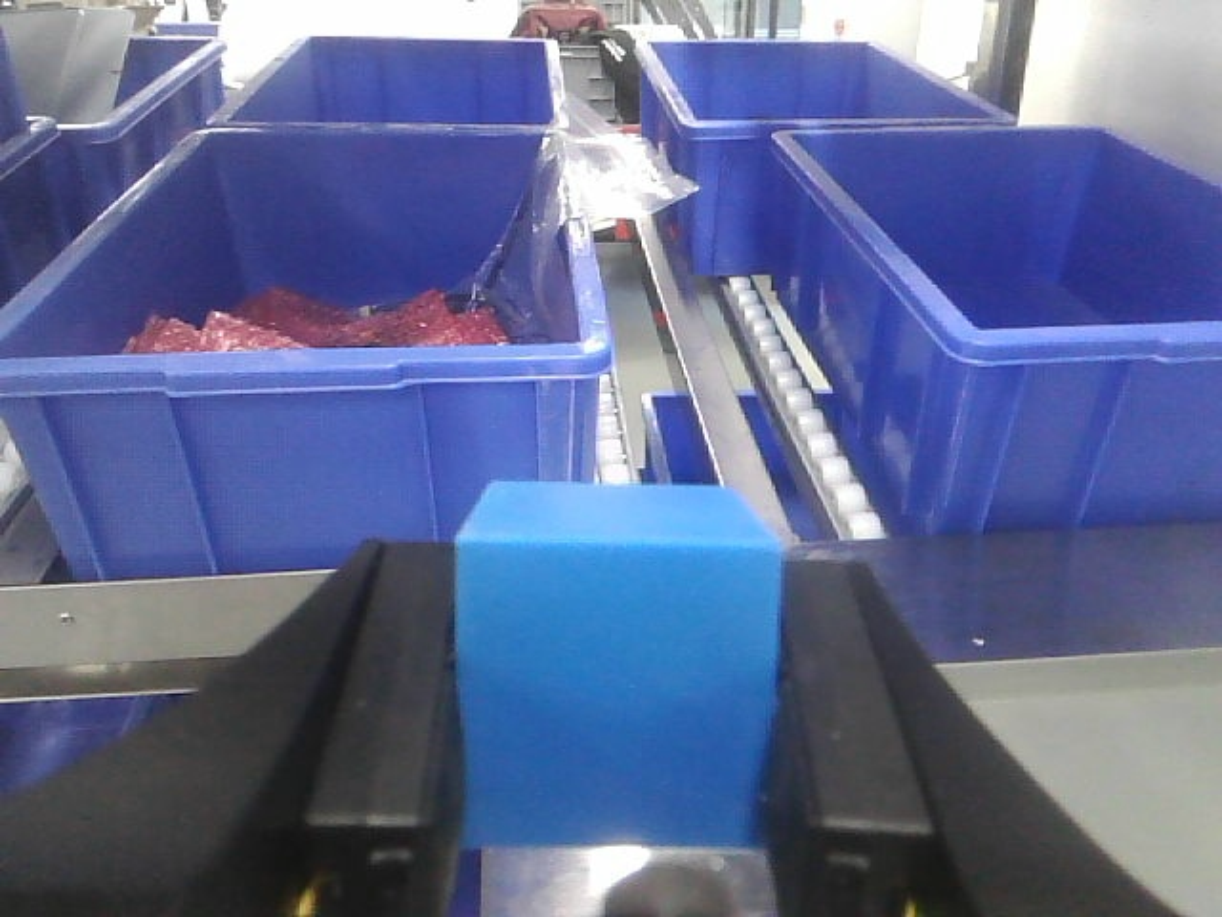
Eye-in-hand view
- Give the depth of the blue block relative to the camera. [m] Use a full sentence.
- The camera is separated from the blue block by 0.098 m.
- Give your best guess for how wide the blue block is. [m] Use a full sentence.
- The blue block measures 0.033 m across.
